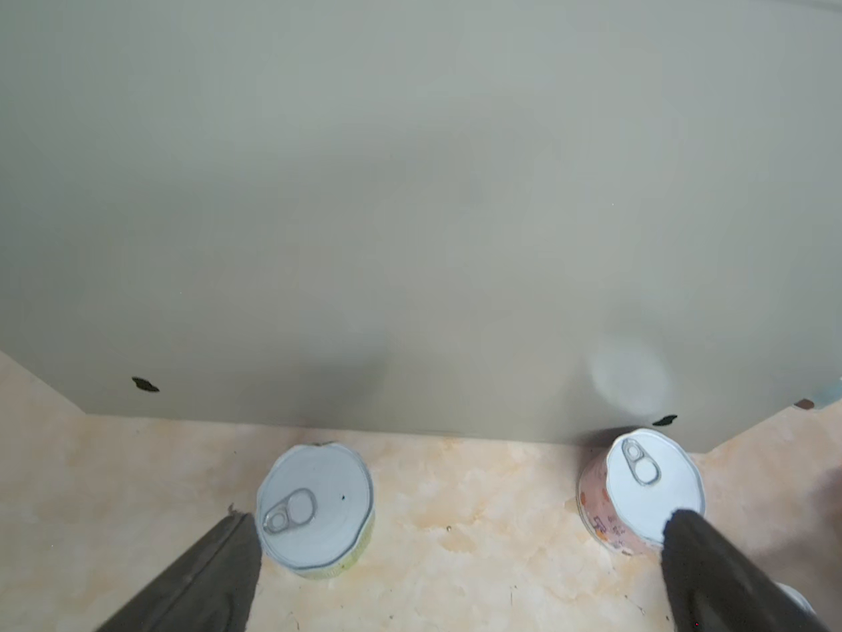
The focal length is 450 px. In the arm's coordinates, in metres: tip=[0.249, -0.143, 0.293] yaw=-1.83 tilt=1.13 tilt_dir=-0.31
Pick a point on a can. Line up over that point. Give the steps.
Can: at (642, 481)
Where the gripper would land: (412, 624)
Error right in the picture ≈ 0.161 m
Error up in the picture ≈ 0.076 m
Picture right, in the arm's axes = (cos(yaw), sin(yaw)) = (cos(-1.83), sin(-1.83)) = (-0.256, -0.967)
Picture up, in the arm's axes = (-sin(yaw), cos(yaw)) = (0.967, -0.256)
Move = error right × picture right + error up × picture up = 0.161 × (-0.256, -0.967) + 0.076 × (0.967, -0.256) = (0.032, -0.175) m
New position = tip + move = (0.249, -0.143) + (0.032, -0.175) = (0.281, -0.318) m
Distance to move = √(0.032² + (-0.175)²) = 0.178 m
Lined up to begin with (within 0.02 m)? 0.178 ≥ 0.02, so no
